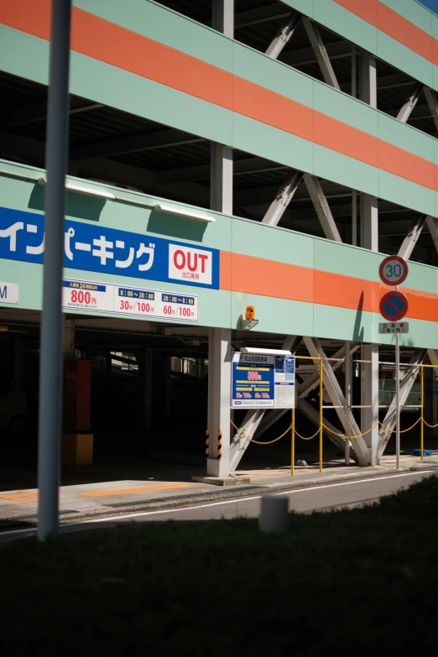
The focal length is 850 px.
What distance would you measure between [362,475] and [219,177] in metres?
7.68

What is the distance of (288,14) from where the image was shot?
19625 millimetres

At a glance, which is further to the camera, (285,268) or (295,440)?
(295,440)

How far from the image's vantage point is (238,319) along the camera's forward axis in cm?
1792

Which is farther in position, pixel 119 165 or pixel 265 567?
pixel 119 165

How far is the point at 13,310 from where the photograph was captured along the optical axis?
15578mm

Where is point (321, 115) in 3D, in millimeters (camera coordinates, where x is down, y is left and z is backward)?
(-5129, -2474, -20500)

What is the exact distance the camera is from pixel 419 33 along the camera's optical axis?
24812 millimetres

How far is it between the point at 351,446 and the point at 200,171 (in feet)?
26.5

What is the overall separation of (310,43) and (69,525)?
45.4 feet

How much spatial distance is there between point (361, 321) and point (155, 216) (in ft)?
25.8

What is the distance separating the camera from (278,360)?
63.1 feet

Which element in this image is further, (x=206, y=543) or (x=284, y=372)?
(x=284, y=372)

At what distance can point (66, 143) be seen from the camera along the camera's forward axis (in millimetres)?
6293

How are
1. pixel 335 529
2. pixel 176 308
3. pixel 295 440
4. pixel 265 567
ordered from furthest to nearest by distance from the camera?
pixel 295 440
pixel 176 308
pixel 335 529
pixel 265 567

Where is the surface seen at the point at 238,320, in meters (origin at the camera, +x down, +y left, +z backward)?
(-0.18, -0.41, -17.92)

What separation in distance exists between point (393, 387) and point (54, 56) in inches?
740

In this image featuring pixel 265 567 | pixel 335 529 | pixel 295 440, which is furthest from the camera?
pixel 295 440

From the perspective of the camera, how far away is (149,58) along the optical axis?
15.9 metres

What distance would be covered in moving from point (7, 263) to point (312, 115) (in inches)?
384

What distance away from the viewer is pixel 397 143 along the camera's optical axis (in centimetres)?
2378

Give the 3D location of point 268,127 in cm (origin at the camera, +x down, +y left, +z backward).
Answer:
(-442, -108, -1877)

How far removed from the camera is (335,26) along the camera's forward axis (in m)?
20.8
